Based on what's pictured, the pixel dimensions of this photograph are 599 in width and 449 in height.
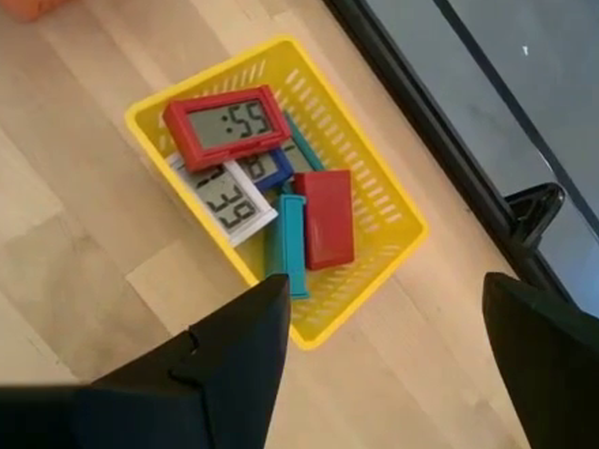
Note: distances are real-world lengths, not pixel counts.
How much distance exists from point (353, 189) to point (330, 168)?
0.072 ft

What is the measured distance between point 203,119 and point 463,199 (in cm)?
22.9

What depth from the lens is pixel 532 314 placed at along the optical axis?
0.255 ft

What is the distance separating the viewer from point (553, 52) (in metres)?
1.841

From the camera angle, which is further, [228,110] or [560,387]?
[228,110]

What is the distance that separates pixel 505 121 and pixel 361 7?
1509mm

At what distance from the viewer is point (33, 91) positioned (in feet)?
0.871

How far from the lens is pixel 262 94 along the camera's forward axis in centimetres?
26.1

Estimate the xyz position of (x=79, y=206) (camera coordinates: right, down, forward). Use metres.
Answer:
(-0.121, -0.010, 0.261)

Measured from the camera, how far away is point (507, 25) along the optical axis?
1.764 metres

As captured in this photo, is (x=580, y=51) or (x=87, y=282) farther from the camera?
(x=580, y=51)

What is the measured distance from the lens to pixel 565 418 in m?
0.069

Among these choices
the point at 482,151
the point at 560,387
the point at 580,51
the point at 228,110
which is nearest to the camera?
the point at 560,387

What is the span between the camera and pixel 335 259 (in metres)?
0.287

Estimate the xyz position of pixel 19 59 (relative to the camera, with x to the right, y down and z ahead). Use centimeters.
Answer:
(-15.7, -9.4, 26.6)

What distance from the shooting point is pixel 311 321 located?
0.253 m

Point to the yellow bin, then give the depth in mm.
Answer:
(385, 241), 292 mm

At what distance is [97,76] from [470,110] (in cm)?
153.7
